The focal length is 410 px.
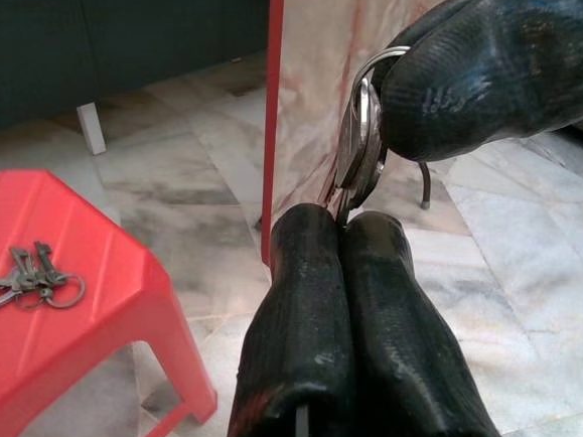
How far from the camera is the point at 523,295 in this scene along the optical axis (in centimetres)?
103.0

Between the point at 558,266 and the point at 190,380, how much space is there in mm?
1044

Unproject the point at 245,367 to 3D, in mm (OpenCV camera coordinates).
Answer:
(-7, 23, 62)

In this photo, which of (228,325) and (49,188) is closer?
(49,188)

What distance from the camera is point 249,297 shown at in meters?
0.92

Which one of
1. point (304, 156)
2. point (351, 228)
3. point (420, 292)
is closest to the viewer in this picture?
point (420, 292)

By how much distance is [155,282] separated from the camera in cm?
44.2

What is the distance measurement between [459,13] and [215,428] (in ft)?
2.60

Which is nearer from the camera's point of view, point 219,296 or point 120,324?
point 120,324

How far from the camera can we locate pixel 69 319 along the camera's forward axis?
0.38 m

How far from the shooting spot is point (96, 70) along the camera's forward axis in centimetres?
91.4

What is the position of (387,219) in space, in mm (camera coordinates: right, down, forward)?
(20, 0, 87)

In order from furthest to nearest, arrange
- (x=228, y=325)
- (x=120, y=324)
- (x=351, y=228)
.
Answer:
(x=228, y=325)
(x=120, y=324)
(x=351, y=228)

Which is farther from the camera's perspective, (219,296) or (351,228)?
(219,296)

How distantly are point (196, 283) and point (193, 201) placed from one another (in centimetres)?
25.1

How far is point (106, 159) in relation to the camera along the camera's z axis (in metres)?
1.13

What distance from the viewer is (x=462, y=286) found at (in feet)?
3.35

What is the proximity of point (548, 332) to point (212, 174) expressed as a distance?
3.128ft

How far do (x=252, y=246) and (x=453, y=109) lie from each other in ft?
3.12

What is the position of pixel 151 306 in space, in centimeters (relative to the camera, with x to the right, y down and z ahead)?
(-15.0, 9.5, 44.2)

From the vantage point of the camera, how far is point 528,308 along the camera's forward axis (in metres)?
1.00

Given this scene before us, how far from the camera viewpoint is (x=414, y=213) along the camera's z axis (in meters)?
1.19

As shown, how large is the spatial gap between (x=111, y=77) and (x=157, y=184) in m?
0.28
